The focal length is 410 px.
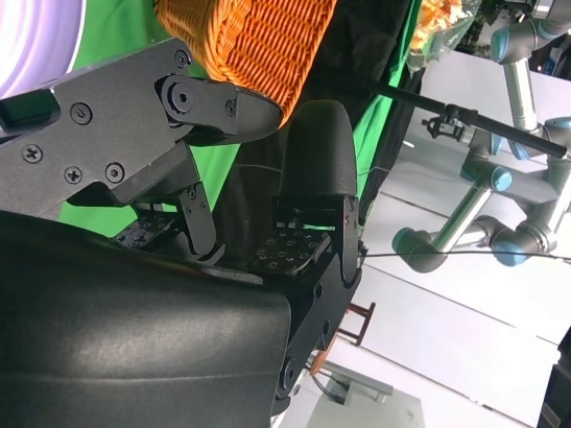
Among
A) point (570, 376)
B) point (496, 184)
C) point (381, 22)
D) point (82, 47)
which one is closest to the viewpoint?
point (82, 47)

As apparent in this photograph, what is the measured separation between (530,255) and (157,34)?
1452 mm

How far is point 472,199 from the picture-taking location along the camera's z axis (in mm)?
1214

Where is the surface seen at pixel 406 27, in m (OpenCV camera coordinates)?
(0.254, -0.391, 0.826)

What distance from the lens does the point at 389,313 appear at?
1.665 metres

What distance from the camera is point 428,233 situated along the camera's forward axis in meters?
1.332

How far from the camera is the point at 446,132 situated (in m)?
1.276

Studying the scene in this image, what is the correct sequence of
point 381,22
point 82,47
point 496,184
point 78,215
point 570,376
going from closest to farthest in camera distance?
point 82,47 → point 78,215 → point 381,22 → point 496,184 → point 570,376

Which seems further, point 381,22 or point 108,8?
point 381,22

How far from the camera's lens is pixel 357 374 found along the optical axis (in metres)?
1.188

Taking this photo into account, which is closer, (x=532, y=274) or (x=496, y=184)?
(x=496, y=184)

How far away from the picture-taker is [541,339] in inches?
61.96

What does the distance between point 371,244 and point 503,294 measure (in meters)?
0.564

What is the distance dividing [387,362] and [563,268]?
2.579 ft

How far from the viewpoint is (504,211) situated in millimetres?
1465

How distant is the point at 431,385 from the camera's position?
5.213 feet

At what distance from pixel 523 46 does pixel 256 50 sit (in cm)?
110.7

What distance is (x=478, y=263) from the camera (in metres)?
1.616

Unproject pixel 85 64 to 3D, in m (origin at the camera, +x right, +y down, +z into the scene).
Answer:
(-0.135, -0.101, 0.272)

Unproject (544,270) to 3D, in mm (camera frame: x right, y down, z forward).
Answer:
(1028, 227, 1572)

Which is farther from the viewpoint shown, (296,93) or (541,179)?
(541,179)

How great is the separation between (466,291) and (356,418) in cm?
78.3

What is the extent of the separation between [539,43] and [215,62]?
48.34 inches
